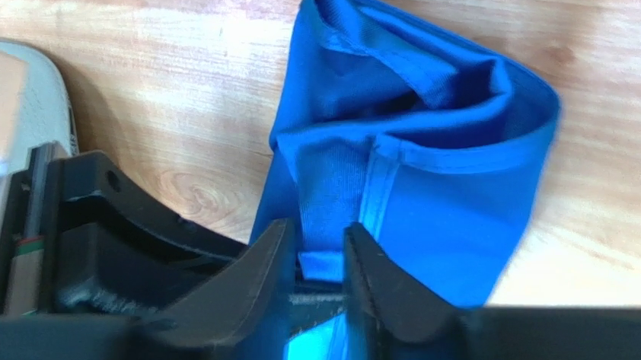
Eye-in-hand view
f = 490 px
### sideways offset the napkin at column 444, row 164 vs gripper
4.2cm to the right

### Estimate how much forward motion is left before the fingertips draw level with the napkin at column 444, row 164.
approx. 2.4cm

